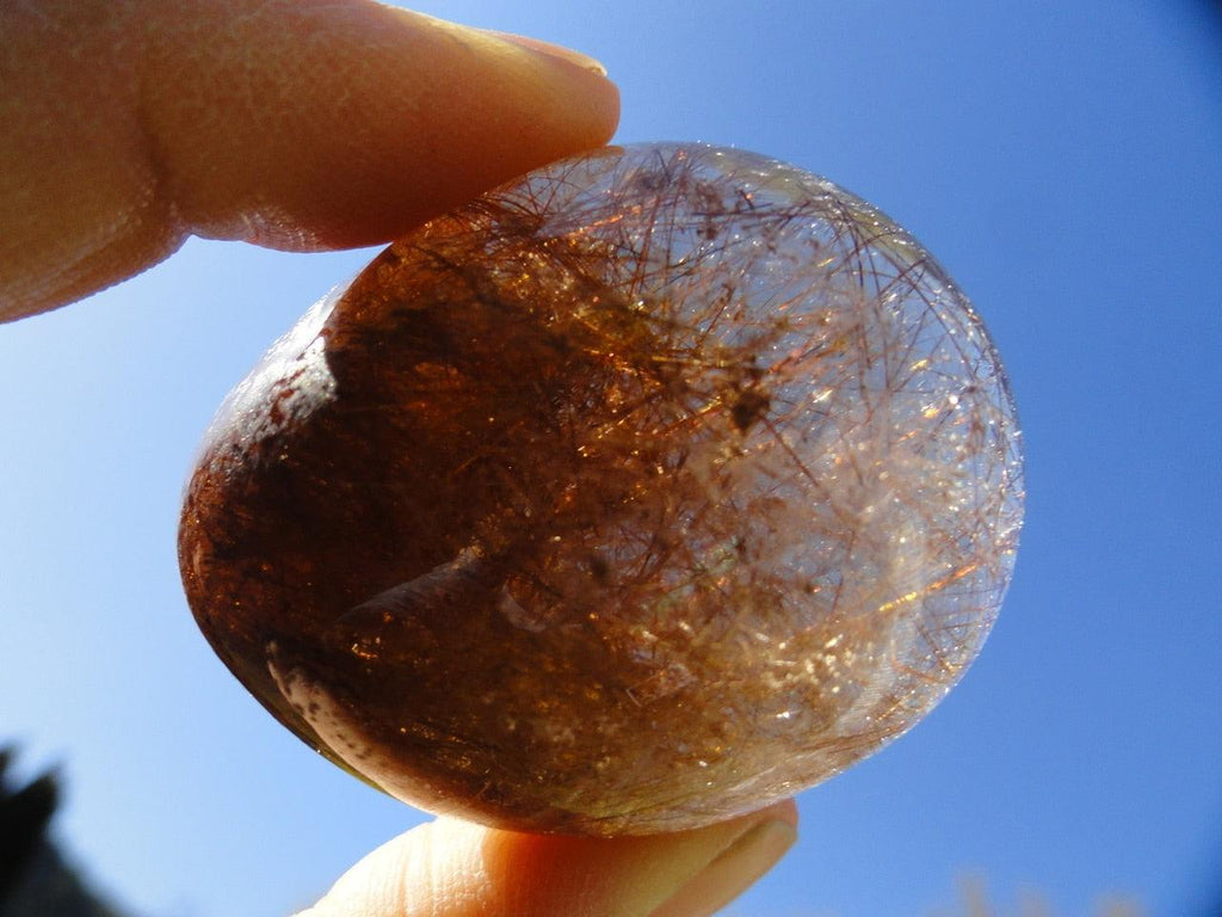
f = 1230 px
Is the rutilated quartz stone less than 10 cm from the camera?

yes

What's the range from the camera to pixel (627, 605)? [cm] Just the number.

6.8

From where this photo was taken, how far away is pixel (590, 691)? [cm] Just the number.

6.9

How far is the rutilated quartz stone at pixel (613, 499) located from pixel (590, 691)? [cm] Just the number.

1.1

What is the direct line distance between pixel (239, 610) and pixel (627, 605)? [cm] Just the number.

2.5

